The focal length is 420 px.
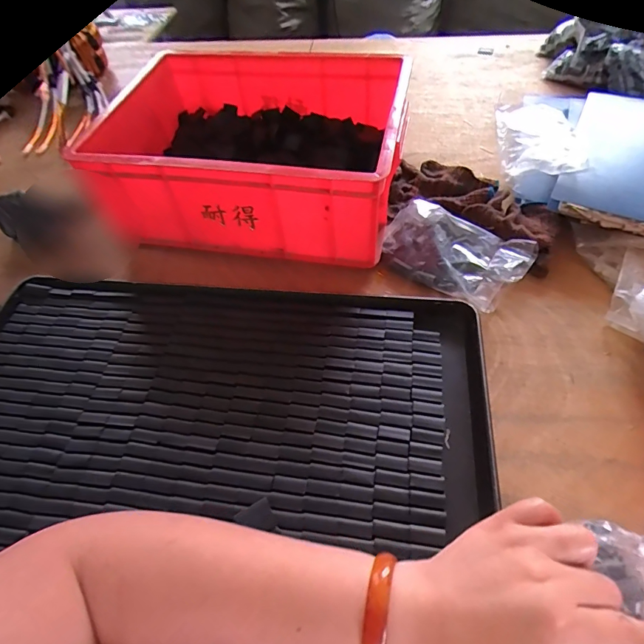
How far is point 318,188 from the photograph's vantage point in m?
0.483

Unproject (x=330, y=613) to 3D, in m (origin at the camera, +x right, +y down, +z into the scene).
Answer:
(0.005, 0.165, 0.239)

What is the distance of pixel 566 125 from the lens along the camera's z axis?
0.634m

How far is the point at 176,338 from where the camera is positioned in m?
0.510

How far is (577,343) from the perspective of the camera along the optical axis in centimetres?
49.1

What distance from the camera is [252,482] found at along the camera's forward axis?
0.408 m

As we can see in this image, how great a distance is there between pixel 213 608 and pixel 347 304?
0.347 m

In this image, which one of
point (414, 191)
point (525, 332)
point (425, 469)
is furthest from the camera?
point (414, 191)

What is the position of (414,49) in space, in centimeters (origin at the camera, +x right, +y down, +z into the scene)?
(21.5, -63.1, 98.1)

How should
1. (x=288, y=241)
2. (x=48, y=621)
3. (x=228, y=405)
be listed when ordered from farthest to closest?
(x=288, y=241) > (x=228, y=405) > (x=48, y=621)

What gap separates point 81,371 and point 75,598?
0.308 meters

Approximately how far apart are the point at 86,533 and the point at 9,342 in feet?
1.226

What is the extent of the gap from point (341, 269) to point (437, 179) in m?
0.220

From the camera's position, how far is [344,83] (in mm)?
654

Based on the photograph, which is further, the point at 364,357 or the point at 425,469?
the point at 364,357

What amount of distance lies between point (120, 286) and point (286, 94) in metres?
0.421

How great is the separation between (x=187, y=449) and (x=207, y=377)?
0.083 m

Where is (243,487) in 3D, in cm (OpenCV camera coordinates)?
(-7.6, 15.9, 40.7)

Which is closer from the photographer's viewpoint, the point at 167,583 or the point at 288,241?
the point at 167,583

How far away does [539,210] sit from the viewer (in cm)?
58.6

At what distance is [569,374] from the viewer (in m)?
0.468

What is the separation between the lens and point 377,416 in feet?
1.426

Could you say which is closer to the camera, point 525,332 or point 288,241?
point 525,332
